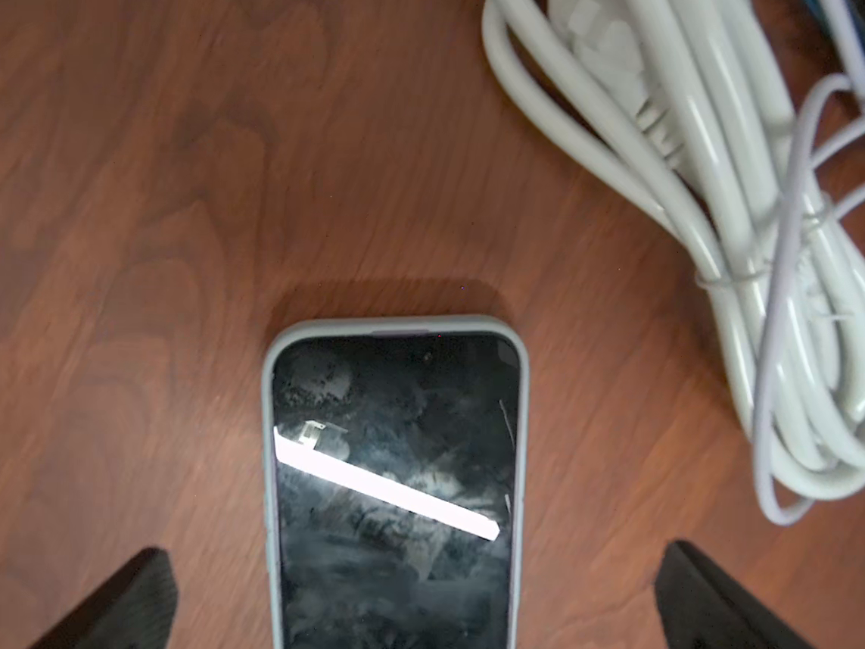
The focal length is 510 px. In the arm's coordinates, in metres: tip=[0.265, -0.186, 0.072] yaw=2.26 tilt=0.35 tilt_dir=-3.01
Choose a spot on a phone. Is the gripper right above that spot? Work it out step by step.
Phone: pixel (394, 401)
Going straight down, the gripper lands at: (389, 426)
Error right in the image ~ 0.002 m
Error up in the image ~ 0.007 m
Image right, in the arm's axes = (cos(yaw), sin(yaw)) = (cos(2.26), sin(2.26)) = (-0.636, 0.772)
Image up, in the arm's axes = (-sin(yaw), cos(yaw)) = (-0.772, -0.636)
Move = error right * image right + error up * image up = 0.002 * (-0.636, 0.772) + 0.007 * (-0.772, -0.636) = (-0.007, -0.003) m
Goal = tip + move = (0.265, -0.186) + (-0.007, -0.003) = (0.258, -0.189) m
Length of the move = sqrt((-0.007)**2 + (-0.003)**2) = 0.008 m
Lined up (within 0.02 m)? 0.008 < 0.02, so yes
